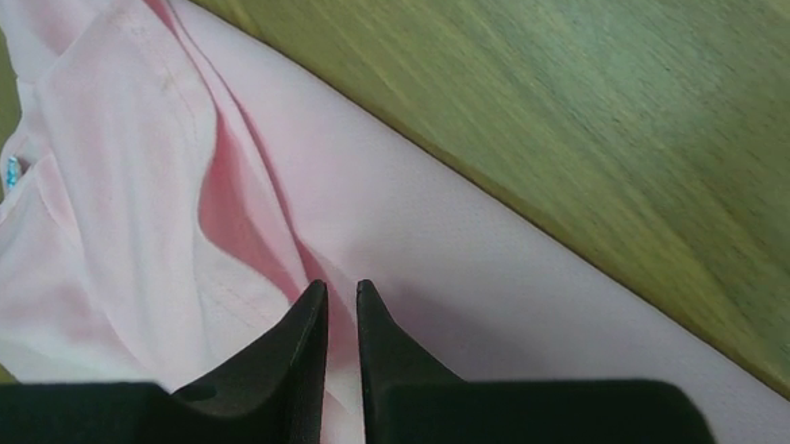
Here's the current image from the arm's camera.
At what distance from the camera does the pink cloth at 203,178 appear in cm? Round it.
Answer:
It's about 18 centimetres away.
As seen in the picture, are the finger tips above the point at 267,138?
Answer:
No.
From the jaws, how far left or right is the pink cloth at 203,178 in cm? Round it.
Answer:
It comes to 5 centimetres to the left.
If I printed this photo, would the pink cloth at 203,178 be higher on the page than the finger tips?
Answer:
Yes.
